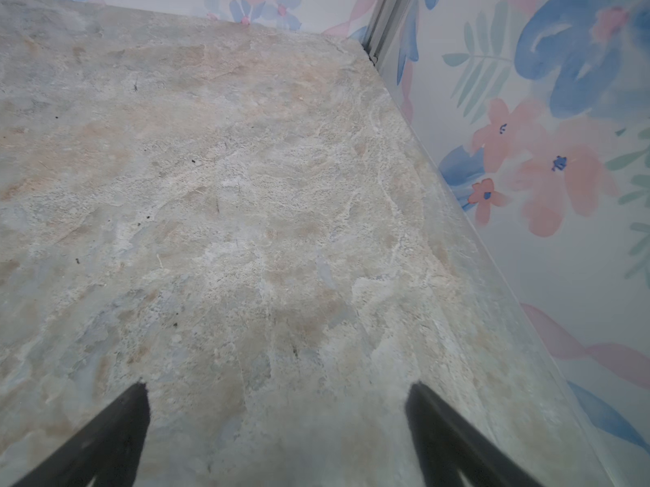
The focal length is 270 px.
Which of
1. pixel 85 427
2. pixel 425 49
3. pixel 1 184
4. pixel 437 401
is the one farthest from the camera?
pixel 425 49

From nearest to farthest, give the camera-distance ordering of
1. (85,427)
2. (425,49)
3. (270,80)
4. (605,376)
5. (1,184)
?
(85,427), (1,184), (605,376), (270,80), (425,49)

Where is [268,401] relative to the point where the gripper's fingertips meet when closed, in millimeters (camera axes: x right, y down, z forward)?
(-18, 37, 66)

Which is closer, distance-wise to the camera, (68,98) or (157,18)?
(68,98)

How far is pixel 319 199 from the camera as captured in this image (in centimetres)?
24.8

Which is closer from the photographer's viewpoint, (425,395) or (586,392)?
(425,395)

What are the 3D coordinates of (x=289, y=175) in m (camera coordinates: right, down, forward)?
(-0.035, -0.059, 0.252)

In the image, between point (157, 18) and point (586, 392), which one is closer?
point (586, 392)

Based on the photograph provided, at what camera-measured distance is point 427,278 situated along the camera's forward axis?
243mm

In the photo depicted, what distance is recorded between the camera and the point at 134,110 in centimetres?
23.5

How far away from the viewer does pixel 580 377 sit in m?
0.286

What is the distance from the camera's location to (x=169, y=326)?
0.158m

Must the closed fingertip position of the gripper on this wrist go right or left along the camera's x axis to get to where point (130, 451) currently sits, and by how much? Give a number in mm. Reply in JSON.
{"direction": "left", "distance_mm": 41}

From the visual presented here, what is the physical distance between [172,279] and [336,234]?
13.2 centimetres

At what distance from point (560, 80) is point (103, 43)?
460mm

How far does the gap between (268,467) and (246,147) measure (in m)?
0.232

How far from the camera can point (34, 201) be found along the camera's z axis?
0.165m

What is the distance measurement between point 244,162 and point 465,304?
0.218 metres

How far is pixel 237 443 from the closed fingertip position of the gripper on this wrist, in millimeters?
80

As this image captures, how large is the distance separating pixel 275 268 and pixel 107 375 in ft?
0.387

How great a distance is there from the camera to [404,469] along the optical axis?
169 millimetres

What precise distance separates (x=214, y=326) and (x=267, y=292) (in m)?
0.042

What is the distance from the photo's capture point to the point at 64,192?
0.176 meters

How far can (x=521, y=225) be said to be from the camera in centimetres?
32.2

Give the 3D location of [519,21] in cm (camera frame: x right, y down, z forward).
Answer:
(18.9, -20.7, 30.9)

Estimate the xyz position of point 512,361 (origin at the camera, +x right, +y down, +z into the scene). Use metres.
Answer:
(0.135, 0.082, 0.229)

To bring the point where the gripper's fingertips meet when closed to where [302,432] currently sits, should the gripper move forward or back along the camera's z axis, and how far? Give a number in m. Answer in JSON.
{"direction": "forward", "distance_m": 0.065}
